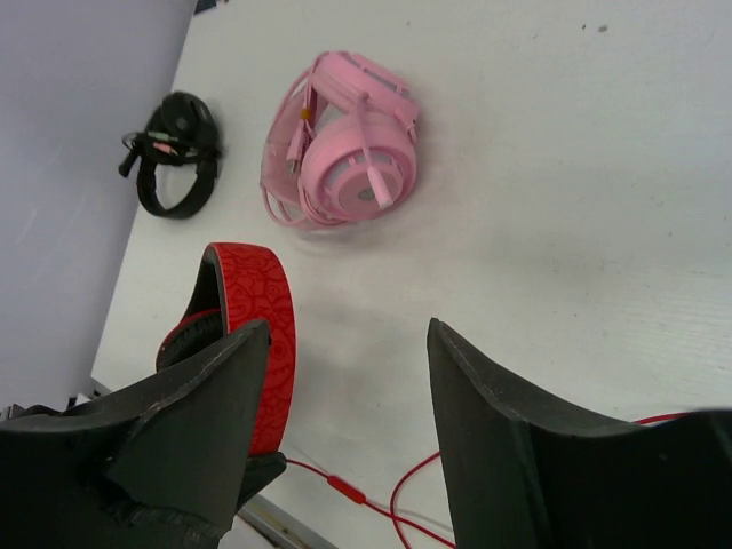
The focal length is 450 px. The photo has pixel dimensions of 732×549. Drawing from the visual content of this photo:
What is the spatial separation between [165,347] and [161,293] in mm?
395

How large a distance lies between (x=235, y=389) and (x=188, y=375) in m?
0.020

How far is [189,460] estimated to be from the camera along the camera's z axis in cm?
8.5

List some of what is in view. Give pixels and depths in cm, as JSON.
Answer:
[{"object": "red headphones", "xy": [257, 297], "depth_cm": 24.5}, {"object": "black headphones", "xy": [173, 150], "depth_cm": 62.9}, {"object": "pink headphones", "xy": [344, 172], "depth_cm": 37.6}]

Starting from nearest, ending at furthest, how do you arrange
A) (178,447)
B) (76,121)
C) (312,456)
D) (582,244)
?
(178,447)
(582,244)
(312,456)
(76,121)

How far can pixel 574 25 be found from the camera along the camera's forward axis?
37.3 cm

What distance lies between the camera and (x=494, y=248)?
376 mm

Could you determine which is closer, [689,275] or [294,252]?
[689,275]

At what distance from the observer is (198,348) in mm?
329

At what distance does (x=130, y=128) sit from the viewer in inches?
30.85

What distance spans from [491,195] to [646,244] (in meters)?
0.127

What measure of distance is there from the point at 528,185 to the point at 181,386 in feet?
1.127

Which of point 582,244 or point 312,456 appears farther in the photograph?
point 312,456

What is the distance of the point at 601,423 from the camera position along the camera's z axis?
0.070 metres

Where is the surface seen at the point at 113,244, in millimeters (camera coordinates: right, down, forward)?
(-447, -66, 787)

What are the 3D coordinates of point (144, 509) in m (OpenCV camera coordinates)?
(-0.034, 0.035, 0.068)

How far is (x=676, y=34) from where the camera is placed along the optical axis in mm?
325

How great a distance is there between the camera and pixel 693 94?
31.1 centimetres
